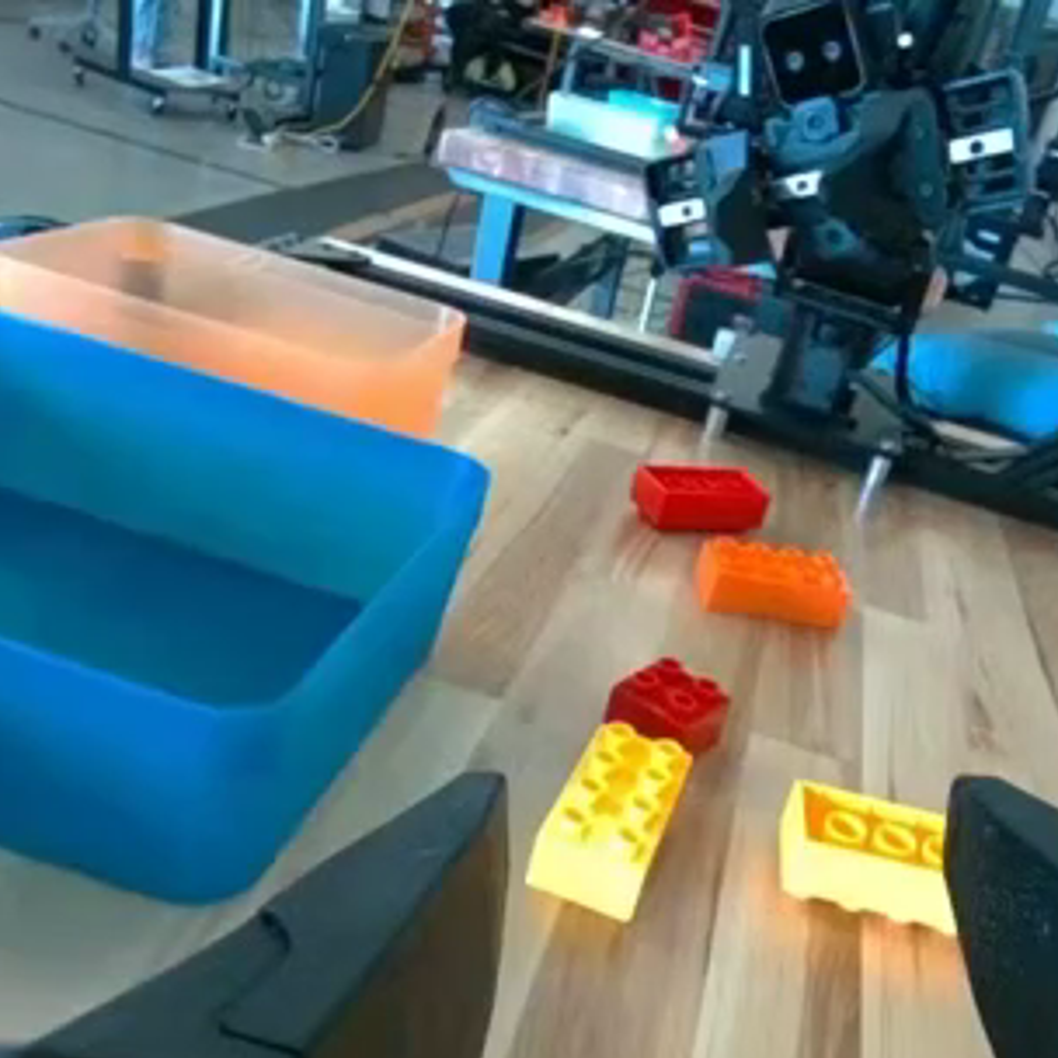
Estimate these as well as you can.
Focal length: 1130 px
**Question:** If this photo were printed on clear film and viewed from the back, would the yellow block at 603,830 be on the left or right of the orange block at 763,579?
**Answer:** right

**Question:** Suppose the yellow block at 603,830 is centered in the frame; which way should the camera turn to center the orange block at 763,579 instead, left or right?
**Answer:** right

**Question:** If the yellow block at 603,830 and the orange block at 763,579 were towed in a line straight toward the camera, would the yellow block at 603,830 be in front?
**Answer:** yes

